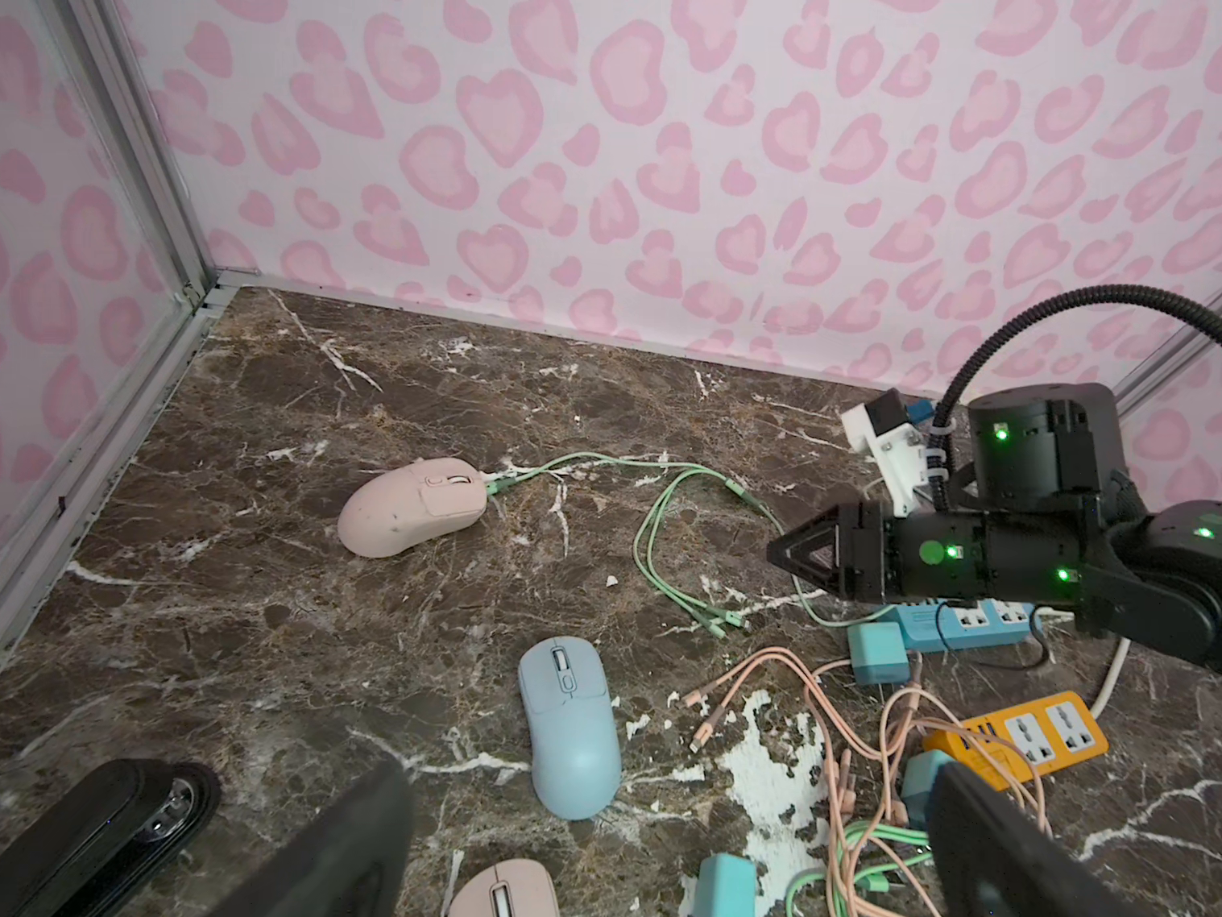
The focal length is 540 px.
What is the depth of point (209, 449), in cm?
43.0
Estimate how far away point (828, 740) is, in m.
0.420
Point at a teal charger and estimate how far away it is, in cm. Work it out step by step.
Location: (726, 874)
Edges: (694, 907), (755, 910)
Size in the image = √((755 − 694)² + (910 − 907)²) = 61 px
Real size ≈ 3.6 cm
Depth = focal length × real size / size in the image = 540 × 3.6 / 61 = 31.9 cm
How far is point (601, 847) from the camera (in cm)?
34.9
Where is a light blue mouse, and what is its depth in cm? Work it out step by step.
Location: (577, 757)
Edges: (531, 733), (614, 722)
Size in the image = √((614 − 531)² + (733 − 722)²) = 84 px
Real size ≈ 5.4 cm
Depth = focal length × real size / size in the image = 540 × 5.4 / 84 = 34.7 cm
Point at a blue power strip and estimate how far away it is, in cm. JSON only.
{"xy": [985, 626], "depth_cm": 49.8}
